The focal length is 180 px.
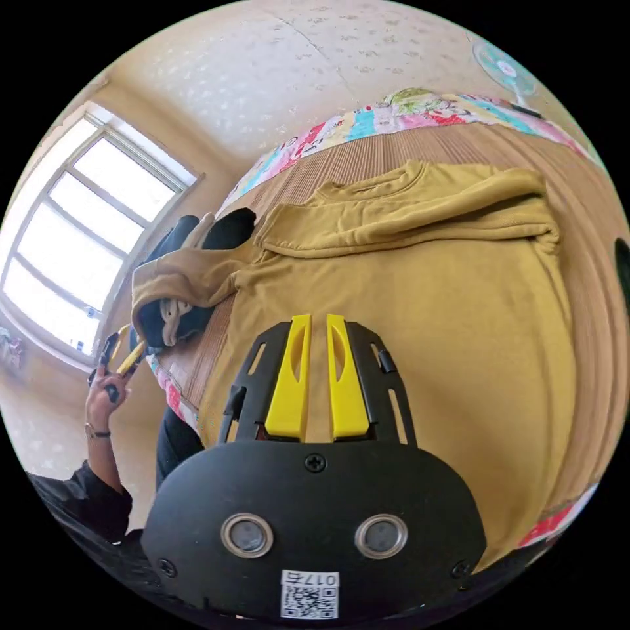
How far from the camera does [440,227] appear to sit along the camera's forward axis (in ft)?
0.653

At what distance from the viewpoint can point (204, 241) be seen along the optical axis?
44.0cm

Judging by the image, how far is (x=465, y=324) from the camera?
0.157 meters

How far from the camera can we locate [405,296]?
0.207 meters

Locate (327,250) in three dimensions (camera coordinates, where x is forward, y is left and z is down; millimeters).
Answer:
(292, -22, -119)

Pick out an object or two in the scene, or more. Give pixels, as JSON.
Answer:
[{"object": "brown striped mat", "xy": [367, 153]}]

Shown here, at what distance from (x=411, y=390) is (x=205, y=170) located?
90.40 inches

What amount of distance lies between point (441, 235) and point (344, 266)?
0.150m

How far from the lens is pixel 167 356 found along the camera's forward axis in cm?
53.3

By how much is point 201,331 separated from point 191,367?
100mm

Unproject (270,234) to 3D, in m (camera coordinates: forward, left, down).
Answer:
(0.380, 0.098, -0.196)

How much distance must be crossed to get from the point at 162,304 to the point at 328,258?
1.370ft

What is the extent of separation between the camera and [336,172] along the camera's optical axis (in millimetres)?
436

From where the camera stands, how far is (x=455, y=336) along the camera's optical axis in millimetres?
159

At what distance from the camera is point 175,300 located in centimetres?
37.1

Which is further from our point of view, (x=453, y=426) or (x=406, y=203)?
(x=406, y=203)

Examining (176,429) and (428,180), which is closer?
(428,180)

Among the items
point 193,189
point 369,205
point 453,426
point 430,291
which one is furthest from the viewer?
point 193,189
